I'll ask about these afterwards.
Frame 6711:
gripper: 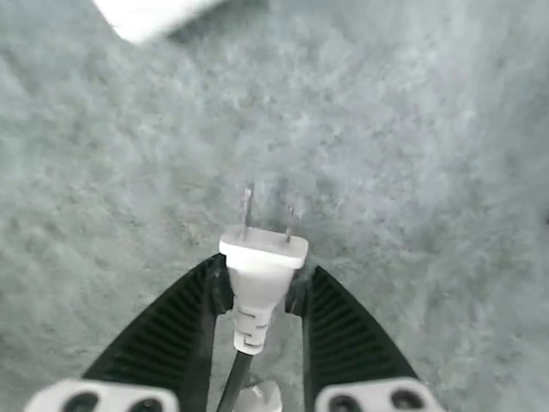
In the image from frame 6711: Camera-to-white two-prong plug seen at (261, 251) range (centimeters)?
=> 10.9
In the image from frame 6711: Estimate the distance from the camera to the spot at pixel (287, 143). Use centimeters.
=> 11.4
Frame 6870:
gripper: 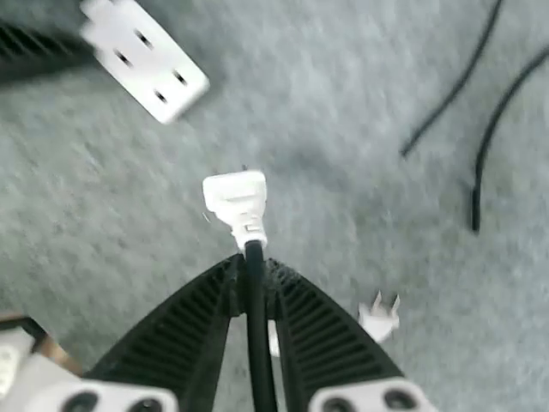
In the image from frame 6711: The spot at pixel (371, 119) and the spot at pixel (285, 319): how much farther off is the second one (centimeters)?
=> 3.7
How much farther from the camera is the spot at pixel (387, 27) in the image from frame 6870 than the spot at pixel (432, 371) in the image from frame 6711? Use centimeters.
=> 3.9
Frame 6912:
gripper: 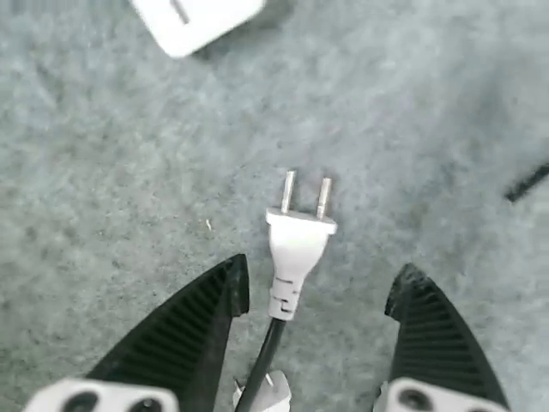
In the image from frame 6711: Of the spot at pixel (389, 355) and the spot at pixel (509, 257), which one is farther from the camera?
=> spot at pixel (509, 257)
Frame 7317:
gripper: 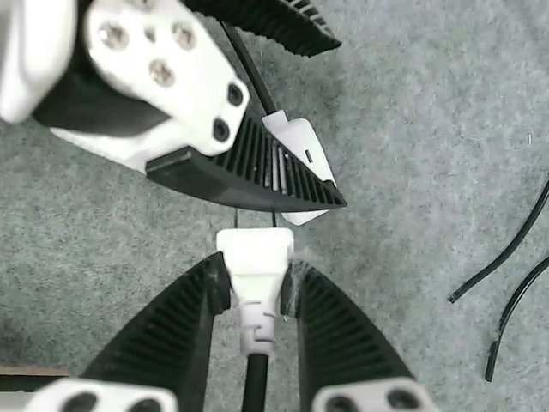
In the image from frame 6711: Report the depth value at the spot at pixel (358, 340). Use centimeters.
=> 8.9
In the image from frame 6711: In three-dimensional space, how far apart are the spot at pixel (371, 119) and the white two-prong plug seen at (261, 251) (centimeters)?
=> 4.8
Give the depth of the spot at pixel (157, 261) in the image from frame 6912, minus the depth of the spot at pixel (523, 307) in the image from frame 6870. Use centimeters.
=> -12.4
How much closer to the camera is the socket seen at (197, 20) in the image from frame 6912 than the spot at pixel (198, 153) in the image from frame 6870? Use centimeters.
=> 10.4
